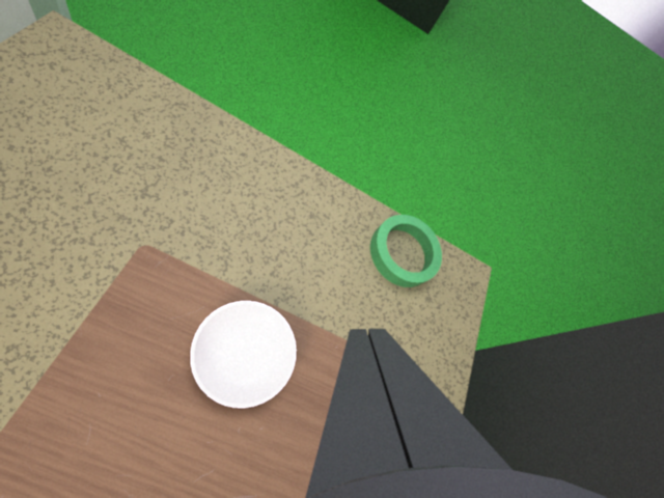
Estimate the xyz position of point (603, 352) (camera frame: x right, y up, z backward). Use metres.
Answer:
(0.439, -0.167, -0.582)

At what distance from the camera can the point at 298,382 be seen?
1.363ft

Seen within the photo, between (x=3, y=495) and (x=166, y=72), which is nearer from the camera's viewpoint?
(x=3, y=495)

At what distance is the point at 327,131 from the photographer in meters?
1.781

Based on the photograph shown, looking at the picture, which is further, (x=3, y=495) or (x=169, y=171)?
(x=169, y=171)

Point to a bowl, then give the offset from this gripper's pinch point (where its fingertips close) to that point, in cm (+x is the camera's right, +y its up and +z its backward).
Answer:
(243, 354), offset (-11.3, -8.6, -26.8)

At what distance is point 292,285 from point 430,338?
20.4 centimetres

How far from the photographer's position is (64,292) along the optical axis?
37.4 cm

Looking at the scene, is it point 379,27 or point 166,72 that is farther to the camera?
point 379,27

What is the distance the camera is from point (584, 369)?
596 millimetres

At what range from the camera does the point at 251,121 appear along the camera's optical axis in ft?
5.415

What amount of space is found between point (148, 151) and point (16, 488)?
366mm

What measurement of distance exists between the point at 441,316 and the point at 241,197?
0.325 m

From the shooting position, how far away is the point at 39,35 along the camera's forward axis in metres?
0.476

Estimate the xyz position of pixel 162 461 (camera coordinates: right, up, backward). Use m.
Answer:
(-0.163, -0.204, -0.346)

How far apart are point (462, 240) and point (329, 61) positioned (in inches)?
47.36

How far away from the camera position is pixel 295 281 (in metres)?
0.462

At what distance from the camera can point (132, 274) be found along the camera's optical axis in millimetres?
401
